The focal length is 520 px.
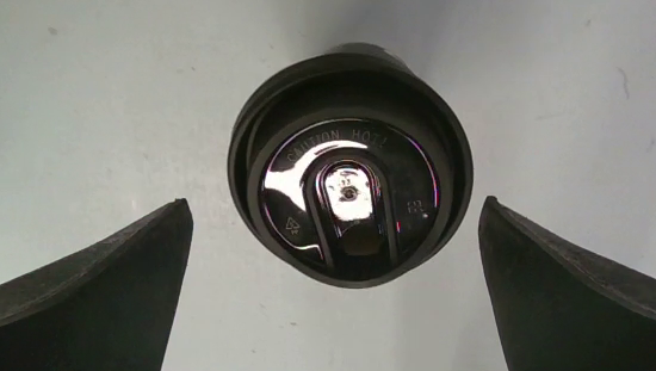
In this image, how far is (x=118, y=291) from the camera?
4.01 inches

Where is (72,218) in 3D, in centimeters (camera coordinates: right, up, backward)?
(-16.6, -2.1, -33.8)

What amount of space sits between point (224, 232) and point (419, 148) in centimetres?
19.7

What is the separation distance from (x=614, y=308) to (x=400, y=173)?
3.75 inches

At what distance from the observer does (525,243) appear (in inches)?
4.44

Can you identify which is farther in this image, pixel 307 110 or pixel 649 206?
pixel 649 206

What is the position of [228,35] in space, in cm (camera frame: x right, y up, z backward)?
(-5.4, 8.2, -27.8)

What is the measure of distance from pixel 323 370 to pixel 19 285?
1.028ft

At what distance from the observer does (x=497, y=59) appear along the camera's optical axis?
27.1 centimetres

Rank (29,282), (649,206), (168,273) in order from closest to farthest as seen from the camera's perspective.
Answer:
(29,282), (168,273), (649,206)

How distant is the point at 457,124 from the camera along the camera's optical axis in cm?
17.3

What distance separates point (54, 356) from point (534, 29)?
260 millimetres

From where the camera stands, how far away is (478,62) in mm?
273

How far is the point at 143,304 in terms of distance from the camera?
0.115 meters

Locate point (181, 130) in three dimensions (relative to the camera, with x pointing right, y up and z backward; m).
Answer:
(-0.086, 0.033, -0.305)

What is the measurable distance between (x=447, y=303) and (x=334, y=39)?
0.187 metres

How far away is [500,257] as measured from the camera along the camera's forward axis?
130mm

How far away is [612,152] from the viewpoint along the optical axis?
0.288m

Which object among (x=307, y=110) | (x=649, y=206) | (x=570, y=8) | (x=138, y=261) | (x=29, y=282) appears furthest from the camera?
(x=649, y=206)

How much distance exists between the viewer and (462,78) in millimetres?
277

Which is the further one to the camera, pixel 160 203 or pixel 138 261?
pixel 160 203

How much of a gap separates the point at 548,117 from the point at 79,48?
267 millimetres

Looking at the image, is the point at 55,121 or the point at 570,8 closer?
the point at 570,8
